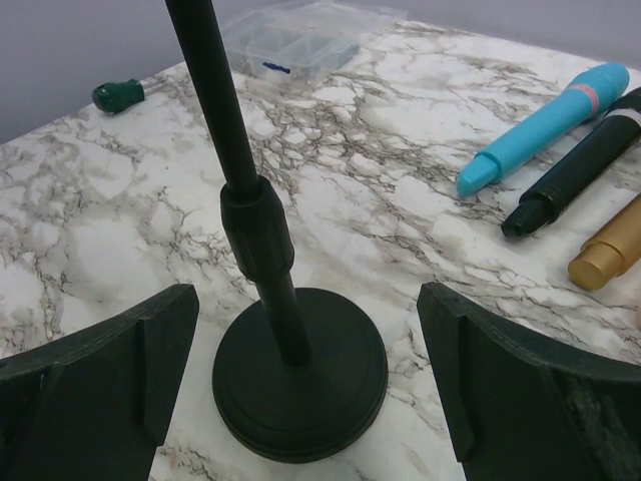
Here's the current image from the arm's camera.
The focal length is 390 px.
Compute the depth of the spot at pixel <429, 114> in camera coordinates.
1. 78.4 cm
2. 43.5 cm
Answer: 2
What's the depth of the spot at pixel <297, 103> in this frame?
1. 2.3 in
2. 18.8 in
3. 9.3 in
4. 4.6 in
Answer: 2
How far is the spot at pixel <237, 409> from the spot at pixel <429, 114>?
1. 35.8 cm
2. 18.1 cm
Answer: 1
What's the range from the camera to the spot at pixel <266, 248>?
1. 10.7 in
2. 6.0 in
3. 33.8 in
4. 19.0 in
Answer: 2
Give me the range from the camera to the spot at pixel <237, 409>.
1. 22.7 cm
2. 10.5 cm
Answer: 1
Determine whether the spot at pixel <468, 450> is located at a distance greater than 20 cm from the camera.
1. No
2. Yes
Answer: 1
